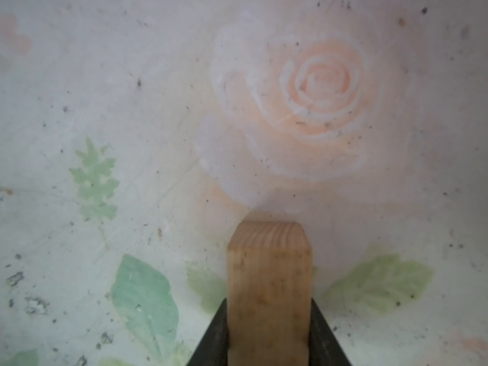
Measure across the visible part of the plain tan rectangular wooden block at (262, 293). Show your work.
Physical span ≈ 2.9 cm
Edges: (227, 293), (311, 293)
Span in pixels = 311 - 227 = 84 px
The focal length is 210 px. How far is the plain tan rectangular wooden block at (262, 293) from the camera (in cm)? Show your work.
Distance = focal length · physical span / span in pixels = 210 · 2.9 / 84 = 7.2 cm
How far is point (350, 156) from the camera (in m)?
0.095
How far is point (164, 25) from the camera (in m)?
0.089
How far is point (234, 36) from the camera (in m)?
0.089
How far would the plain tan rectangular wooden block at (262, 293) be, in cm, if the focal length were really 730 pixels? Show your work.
Distance = focal length · physical span / span in pixels = 730 · 2.9 / 84 = 25.2 cm
